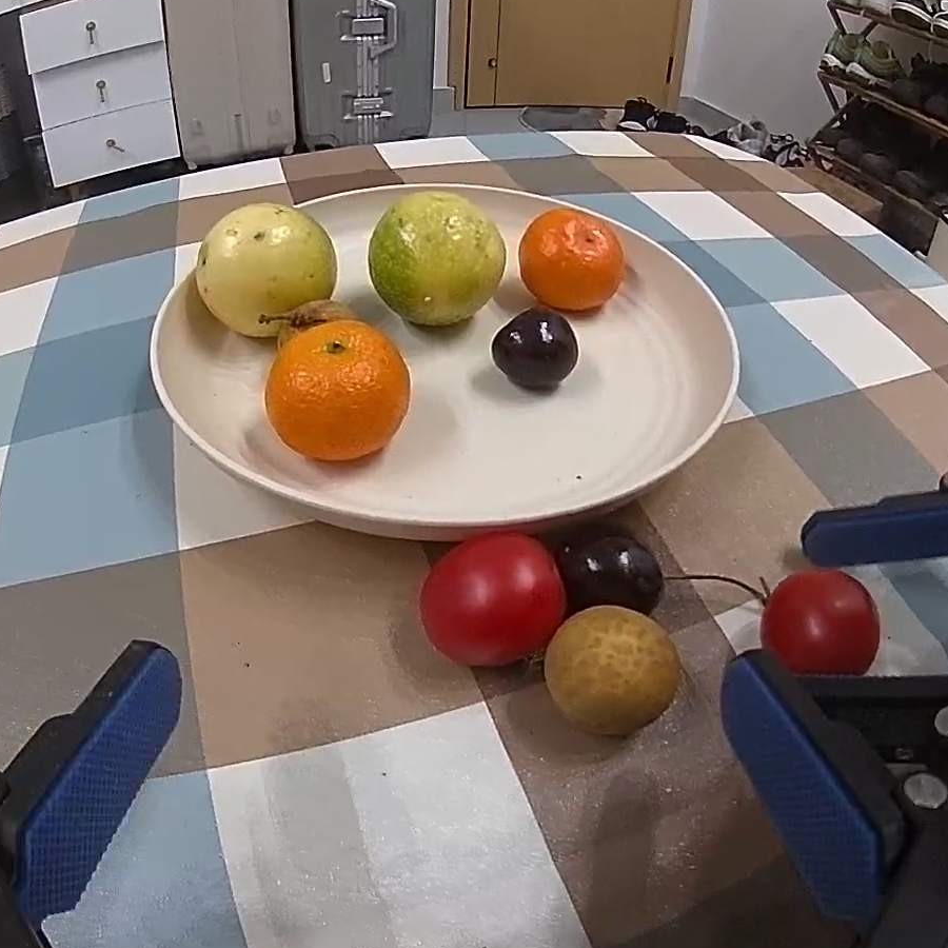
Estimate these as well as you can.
I'm wondering whether the dark fruit @ x=533, y=349 is less wide than 1.6 centimeters. Answer yes or no.
no
Let me know the depth of the white plate @ x=480, y=453. Tell me briefly.
Relative to the camera, the white plate @ x=480, y=453 sits at a depth of 22.5 centimeters.
How far away does the dark fruit @ x=533, y=349 sit from the point where this was shot? Tell me briefly.
From where the picture was taken, the dark fruit @ x=533, y=349 is about 23.3 centimeters away.
